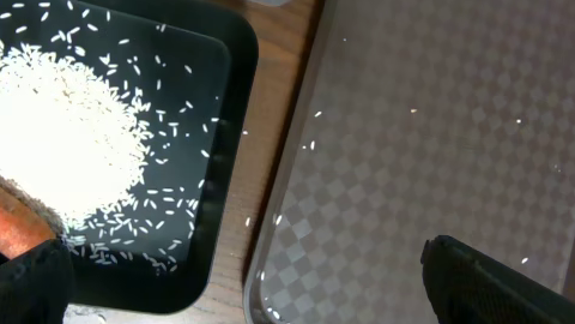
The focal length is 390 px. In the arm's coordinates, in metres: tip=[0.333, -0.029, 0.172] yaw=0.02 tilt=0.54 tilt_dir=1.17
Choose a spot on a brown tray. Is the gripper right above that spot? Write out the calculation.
Brown tray: pixel (464, 83)
Going straight down, the gripper lands at: (182, 176)
Offset right in the image ≈ 0.228 m
Offset up in the image ≈ 0.073 m
Image right, in the arm's axes = (cos(yaw), sin(yaw)) = (cos(0.02), sin(0.02)) = (1.000, 0.020)
Image up, in the arm's axes = (-sin(yaw), cos(yaw)) = (-0.020, 1.000)
Move = offset right * image right + offset up * image up = 0.228 * (1.000, 0.020) + 0.073 * (-0.020, 1.000) = (0.227, 0.078) m
Target = tip + move = (0.333, -0.029) + (0.227, 0.078) = (0.560, 0.049) m
Length of the move = sqrt(0.227^2 + 0.078^2) = 0.240 m
Lined up (within 0.02 m)? 0.240 >= 0.02, so no
